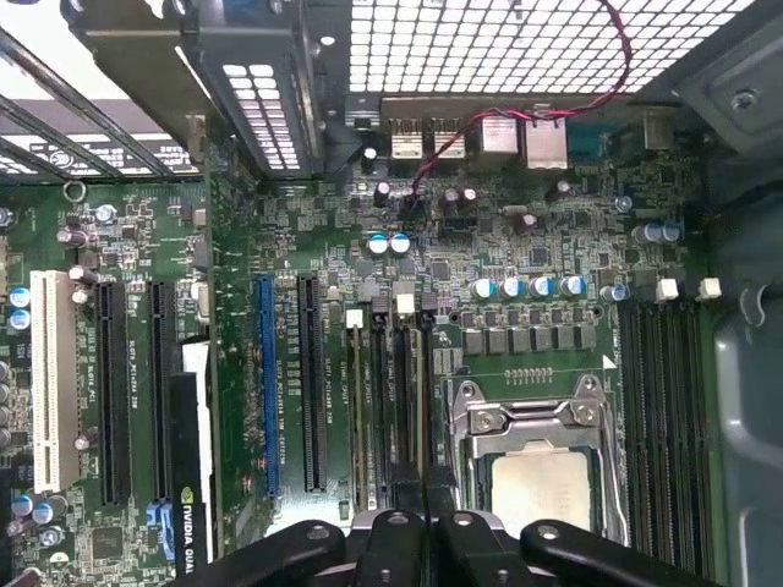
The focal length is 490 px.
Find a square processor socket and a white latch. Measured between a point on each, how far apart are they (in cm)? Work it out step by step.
Square processor socket: pixel (538, 484), depth ≈ 20.8 cm
White latch: pixel (404, 302), depth ≈ 19.5 cm
Offset across the image ≈ 9.8 cm
Depth offset = 20.8 - 19.5 = 1.3 cm
Distance = sqrt(offset across the image^2 + depth offset^2) = sqrt(9.8^2 + 1.3^2) = 9.9 cm
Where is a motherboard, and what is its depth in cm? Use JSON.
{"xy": [525, 243], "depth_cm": 21.9}
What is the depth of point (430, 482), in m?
0.142
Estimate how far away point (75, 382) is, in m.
0.196
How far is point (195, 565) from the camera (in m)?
0.135
